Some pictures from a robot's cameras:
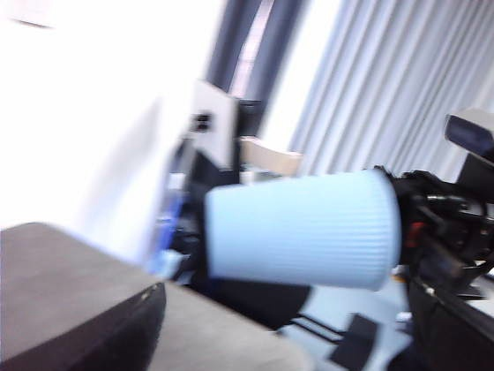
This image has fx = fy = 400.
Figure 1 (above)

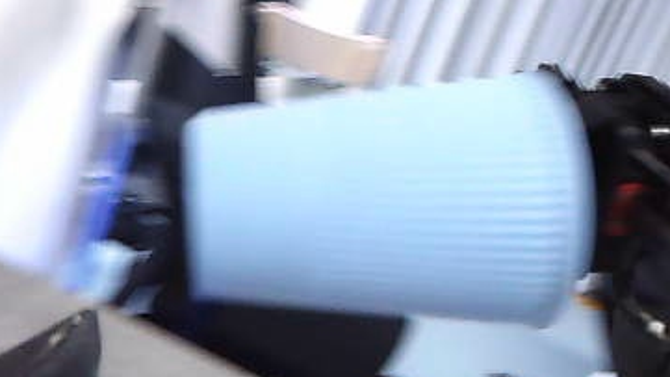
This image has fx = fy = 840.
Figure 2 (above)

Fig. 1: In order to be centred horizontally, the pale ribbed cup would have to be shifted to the left.
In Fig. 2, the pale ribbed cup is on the right.
